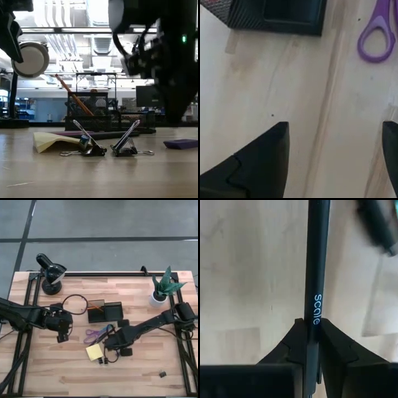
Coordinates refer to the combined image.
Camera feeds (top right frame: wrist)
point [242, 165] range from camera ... 0.070 m.
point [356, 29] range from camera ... 0.263 m.
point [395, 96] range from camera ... 0.247 m.
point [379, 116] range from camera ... 0.248 m.
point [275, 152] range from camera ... 0.082 m.
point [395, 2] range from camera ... 0.255 m.
